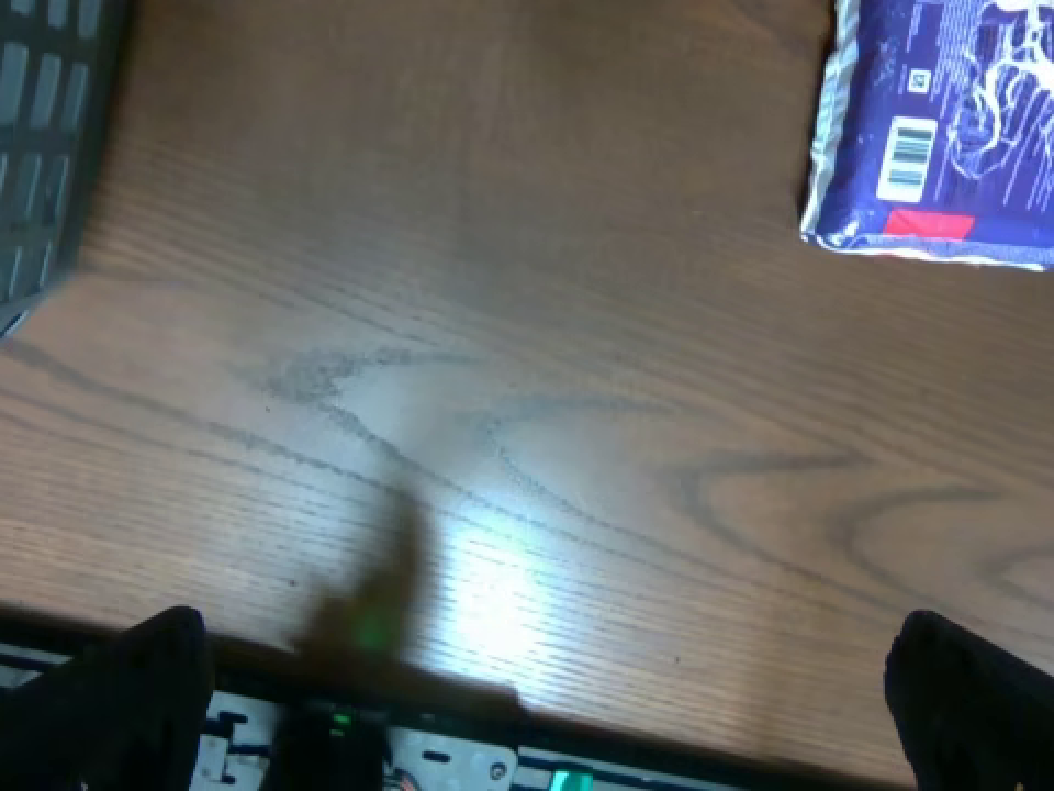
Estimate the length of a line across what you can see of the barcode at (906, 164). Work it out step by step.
True size ~ 3.3 cm
Opposite edges: (899, 201), (915, 119)
Size in pixels = sqrt((915 - 899)**2 + (201 - 119)**2) = 84 px
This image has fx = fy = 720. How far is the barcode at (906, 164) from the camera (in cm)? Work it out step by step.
Distance = focal length * true size / size in pixels = 720 * 3.3 / 84 = 28.3 cm
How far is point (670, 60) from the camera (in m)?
0.333
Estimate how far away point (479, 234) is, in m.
0.346
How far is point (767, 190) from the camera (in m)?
0.351
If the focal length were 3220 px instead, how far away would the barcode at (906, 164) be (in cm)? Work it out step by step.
Distance = focal length * true size / size in pixels = 3220 * 3.3 / 84 = 126.5 cm
